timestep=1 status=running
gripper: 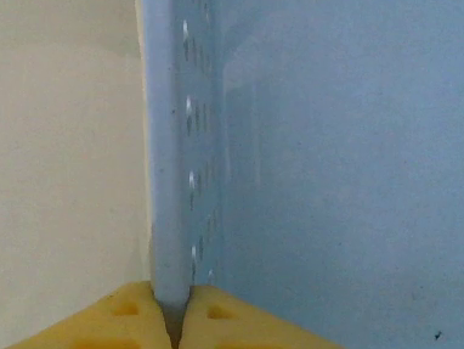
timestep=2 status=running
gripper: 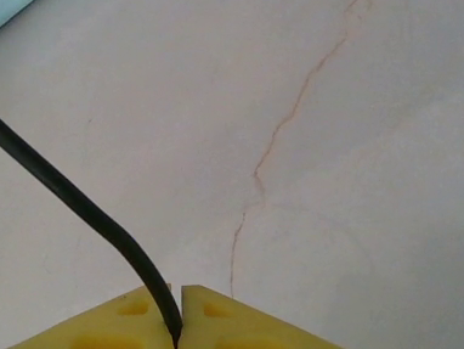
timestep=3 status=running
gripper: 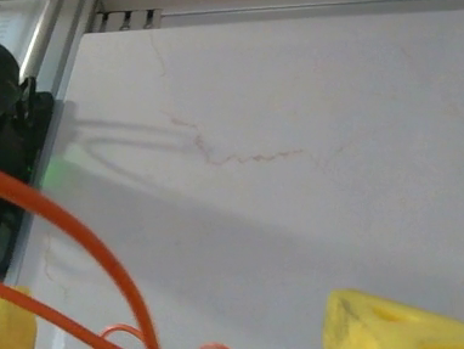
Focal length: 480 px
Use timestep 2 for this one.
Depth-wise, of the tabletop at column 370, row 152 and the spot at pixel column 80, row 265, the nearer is the tabletop at column 370, row 152.
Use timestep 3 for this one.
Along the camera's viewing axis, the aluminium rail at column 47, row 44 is 534 millimeters out.
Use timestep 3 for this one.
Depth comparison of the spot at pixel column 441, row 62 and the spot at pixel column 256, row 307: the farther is the spot at pixel column 441, row 62.
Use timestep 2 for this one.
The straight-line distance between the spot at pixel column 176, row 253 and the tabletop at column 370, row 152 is 85 millimeters.
